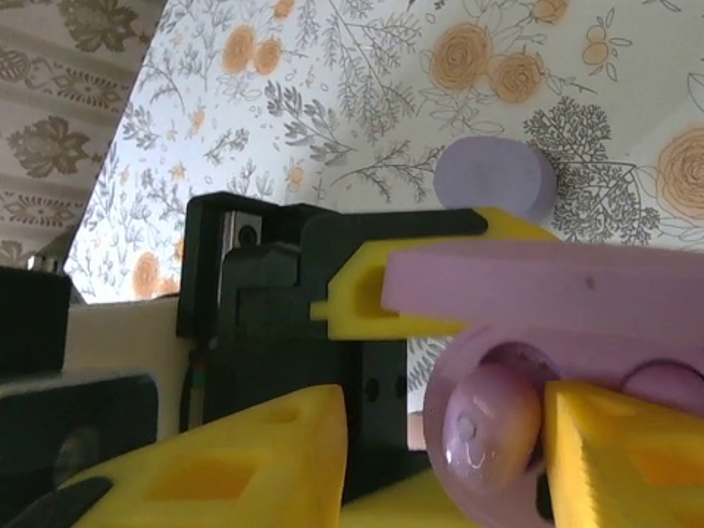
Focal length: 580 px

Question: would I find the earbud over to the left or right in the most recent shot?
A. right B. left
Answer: A. right

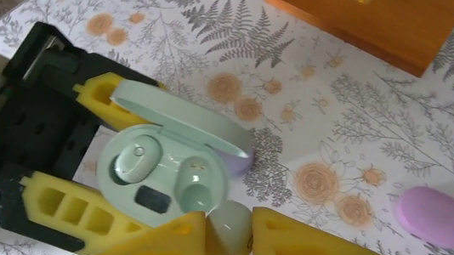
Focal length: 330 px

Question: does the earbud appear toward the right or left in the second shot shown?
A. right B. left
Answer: B. left

